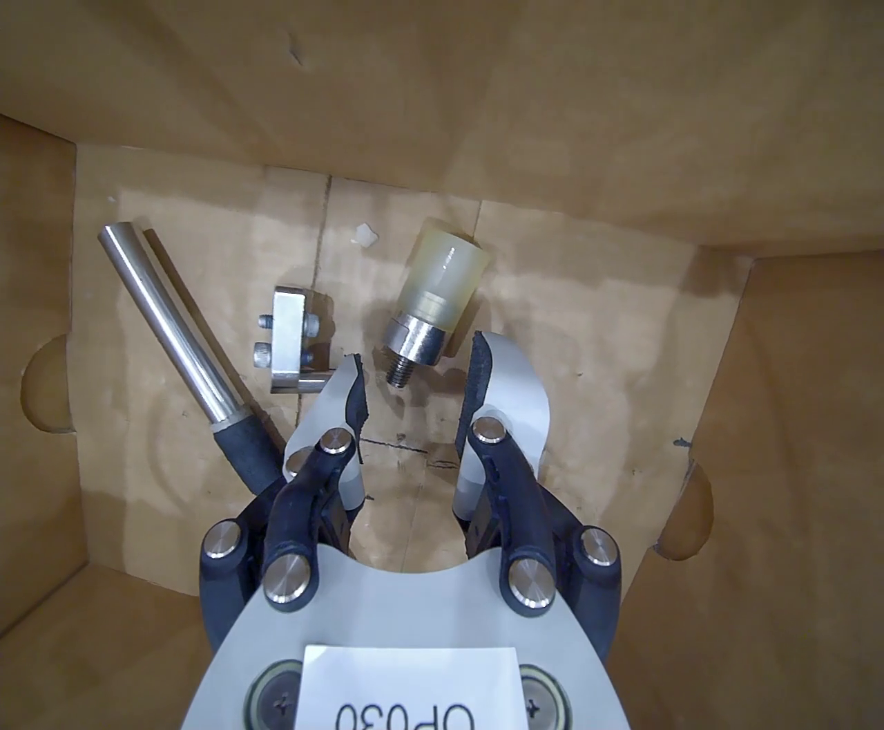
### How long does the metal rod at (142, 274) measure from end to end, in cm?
About 8.6 cm.

